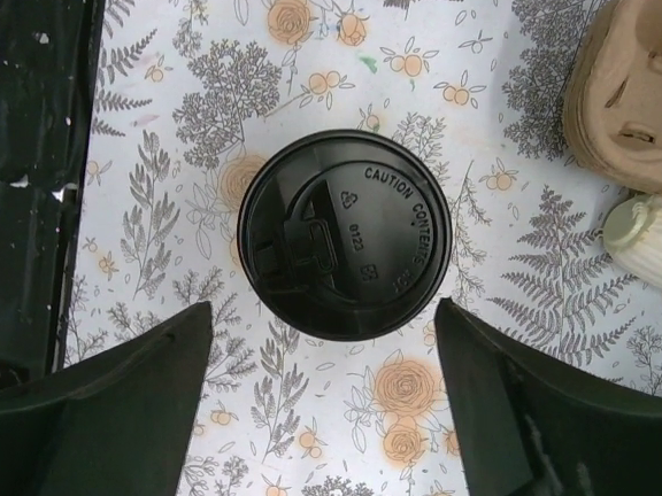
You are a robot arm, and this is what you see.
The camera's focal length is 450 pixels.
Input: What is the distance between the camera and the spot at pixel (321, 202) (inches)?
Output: It's 7.0 inches away.
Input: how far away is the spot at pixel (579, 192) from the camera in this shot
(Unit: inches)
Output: Roughly 11.6 inches.
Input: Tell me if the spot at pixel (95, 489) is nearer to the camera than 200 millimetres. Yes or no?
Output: yes
